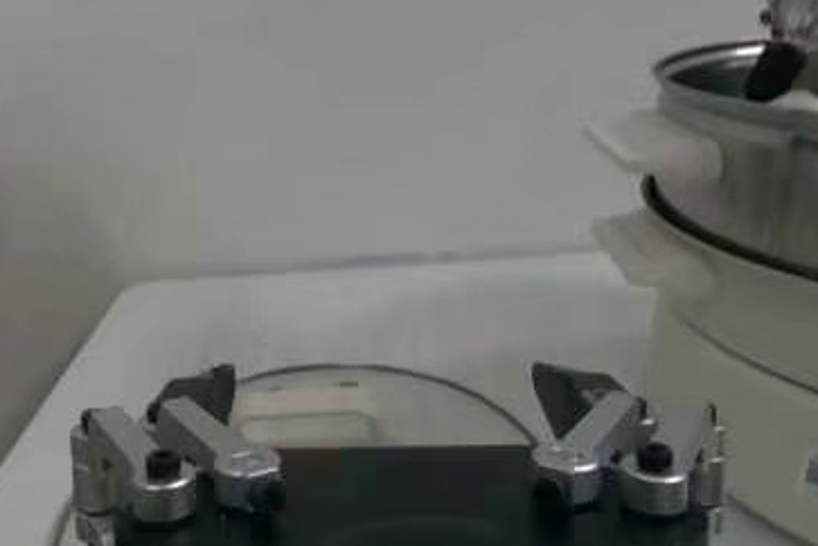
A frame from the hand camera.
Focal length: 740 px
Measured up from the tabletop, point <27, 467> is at 0.0 cm.
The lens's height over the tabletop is 29.6 cm.
